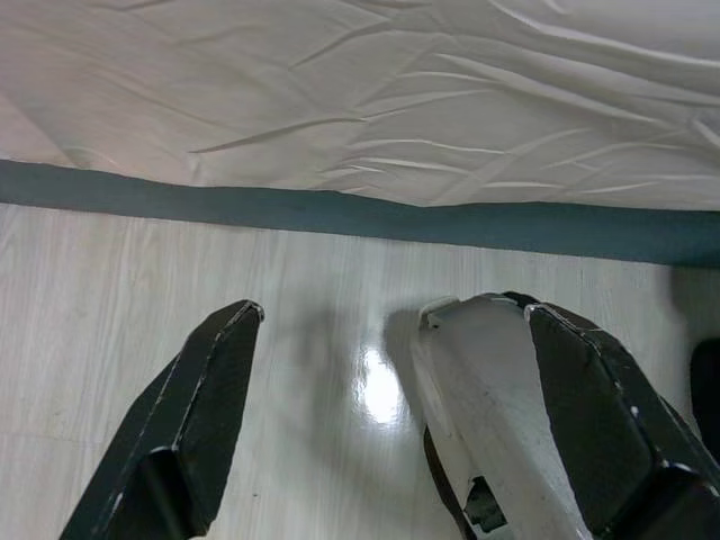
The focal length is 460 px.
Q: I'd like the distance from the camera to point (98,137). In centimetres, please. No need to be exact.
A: 32 centimeters
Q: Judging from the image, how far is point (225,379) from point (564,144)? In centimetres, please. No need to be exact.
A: 25 centimeters
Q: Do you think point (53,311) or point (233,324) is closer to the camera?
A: point (233,324)
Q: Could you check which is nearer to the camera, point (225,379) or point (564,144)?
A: point (225,379)
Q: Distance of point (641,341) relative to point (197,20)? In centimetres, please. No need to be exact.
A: 57 centimeters
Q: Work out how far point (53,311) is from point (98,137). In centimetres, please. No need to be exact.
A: 33 centimeters
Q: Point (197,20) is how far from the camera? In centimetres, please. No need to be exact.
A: 21 centimeters
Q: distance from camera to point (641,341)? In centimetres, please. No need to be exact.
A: 55 centimeters
